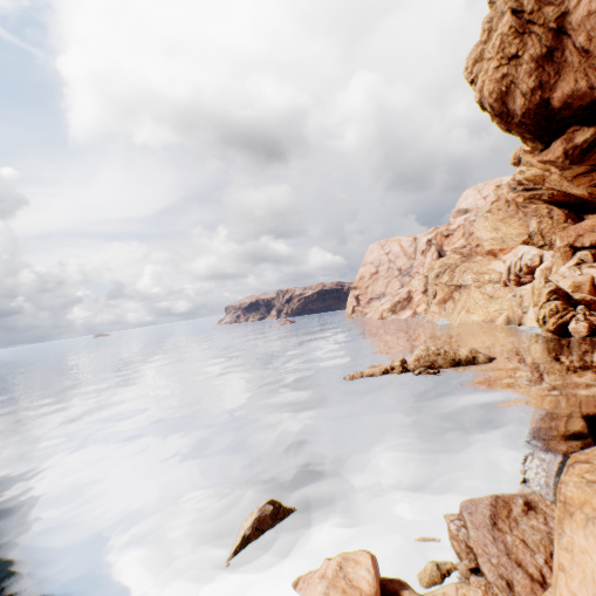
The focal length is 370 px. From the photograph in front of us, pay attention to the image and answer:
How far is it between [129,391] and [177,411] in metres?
20.7

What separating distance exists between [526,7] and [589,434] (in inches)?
1124

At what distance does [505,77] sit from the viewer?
89.9 ft

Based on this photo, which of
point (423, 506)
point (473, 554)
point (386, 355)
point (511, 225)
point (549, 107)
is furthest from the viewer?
point (511, 225)

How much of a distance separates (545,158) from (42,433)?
181 ft

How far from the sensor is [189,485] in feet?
79.3

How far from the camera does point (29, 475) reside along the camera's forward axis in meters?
30.7

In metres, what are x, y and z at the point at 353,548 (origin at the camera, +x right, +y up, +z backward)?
(2.35, -10.34, -15.78)

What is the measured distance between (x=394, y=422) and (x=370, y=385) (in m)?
11.3

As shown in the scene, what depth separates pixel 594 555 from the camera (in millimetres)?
4209

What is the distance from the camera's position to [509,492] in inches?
689

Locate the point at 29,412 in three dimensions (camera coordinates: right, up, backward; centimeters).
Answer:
(-3724, -1594, -5539)

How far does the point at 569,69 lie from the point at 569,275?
39.1 meters

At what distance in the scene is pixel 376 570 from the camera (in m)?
6.77

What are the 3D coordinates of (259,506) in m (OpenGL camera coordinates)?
(-1.81, -10.22, -18.97)

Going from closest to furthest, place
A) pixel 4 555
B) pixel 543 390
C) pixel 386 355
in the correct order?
pixel 4 555 < pixel 543 390 < pixel 386 355

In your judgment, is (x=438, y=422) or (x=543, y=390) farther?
(x=543, y=390)

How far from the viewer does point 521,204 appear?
69.3 m

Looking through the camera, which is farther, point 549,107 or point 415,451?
point 549,107

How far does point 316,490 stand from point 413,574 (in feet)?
25.6

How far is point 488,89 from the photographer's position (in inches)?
1133

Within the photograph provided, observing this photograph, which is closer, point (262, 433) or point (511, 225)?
point (262, 433)

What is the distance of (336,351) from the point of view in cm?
6566
